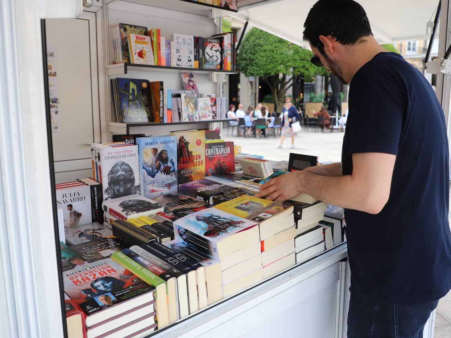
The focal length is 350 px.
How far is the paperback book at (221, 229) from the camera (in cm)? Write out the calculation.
Edge pixels: (179, 218), (253, 245)
Real size ≈ 30.0 cm
Size in pixels = √((253 - 179)² + (245 - 218)²) = 79 px
Distance from the camera = focal length × real size / size in pixels = 350 × 30.0 / 79 = 132.9 cm
